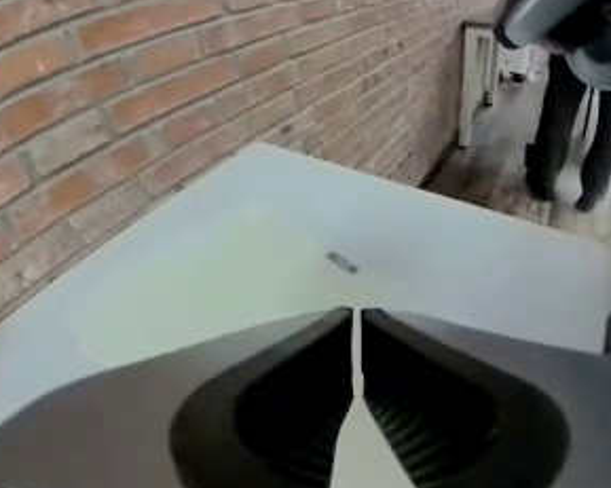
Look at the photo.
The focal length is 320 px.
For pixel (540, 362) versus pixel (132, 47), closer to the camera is pixel (540, 362).
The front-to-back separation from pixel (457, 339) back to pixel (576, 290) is 18.8cm.
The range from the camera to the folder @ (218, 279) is 39.7cm.
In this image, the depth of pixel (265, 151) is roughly 58.5cm.
